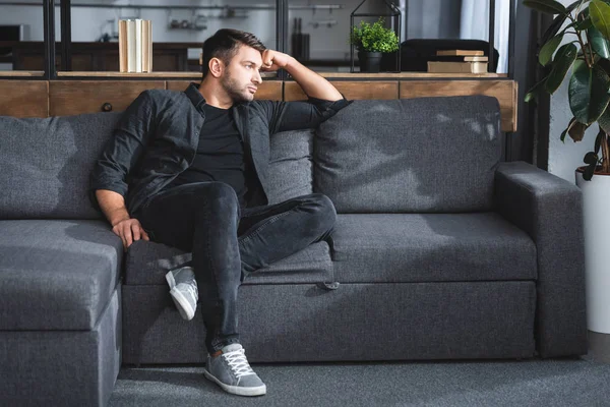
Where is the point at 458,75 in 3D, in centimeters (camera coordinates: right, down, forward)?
(63, -53, 355)

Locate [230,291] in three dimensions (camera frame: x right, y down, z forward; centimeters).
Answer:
(-22, 25, 250)

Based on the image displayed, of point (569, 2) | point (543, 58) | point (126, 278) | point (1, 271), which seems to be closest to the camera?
point (1, 271)

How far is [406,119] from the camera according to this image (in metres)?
3.26

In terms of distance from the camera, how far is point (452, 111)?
3.29 meters

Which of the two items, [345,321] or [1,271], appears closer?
[1,271]

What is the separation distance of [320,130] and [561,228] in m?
1.00

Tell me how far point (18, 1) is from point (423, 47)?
436cm

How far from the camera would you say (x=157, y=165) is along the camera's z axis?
2.95 metres

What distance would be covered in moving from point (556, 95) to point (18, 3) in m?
5.17

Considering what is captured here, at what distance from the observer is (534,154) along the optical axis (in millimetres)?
4238

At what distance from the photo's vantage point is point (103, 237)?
2684 millimetres

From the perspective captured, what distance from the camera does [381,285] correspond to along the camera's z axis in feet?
8.91

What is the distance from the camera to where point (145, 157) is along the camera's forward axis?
2.99 metres

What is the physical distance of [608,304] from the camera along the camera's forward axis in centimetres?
290

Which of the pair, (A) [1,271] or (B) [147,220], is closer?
(A) [1,271]

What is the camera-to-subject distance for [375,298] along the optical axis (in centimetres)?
271

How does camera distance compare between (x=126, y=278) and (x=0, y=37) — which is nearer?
(x=126, y=278)

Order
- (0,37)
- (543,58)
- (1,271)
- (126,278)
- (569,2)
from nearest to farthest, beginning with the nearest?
(1,271) → (126,278) → (543,58) → (569,2) → (0,37)

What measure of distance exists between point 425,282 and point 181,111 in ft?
3.39

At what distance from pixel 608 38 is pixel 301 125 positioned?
1125 millimetres

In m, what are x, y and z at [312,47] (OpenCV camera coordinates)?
(0.07, -1.33, 7.37)

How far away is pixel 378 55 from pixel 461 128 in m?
0.59
